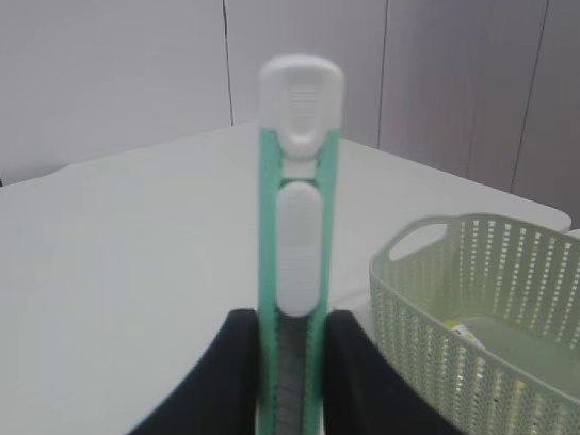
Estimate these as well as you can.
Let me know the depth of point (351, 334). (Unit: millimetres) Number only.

105

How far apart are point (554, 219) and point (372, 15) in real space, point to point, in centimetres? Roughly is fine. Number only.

65

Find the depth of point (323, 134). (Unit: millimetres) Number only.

95

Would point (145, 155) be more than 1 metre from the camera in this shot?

No.

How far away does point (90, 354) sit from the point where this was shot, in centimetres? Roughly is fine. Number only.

43

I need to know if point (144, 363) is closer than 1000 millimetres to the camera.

Yes.

